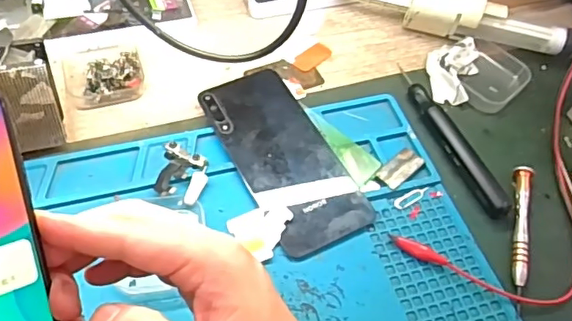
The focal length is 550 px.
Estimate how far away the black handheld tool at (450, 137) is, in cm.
42.9
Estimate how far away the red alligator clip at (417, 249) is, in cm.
36.8
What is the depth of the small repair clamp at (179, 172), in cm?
39.4
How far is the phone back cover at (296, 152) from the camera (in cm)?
41.2
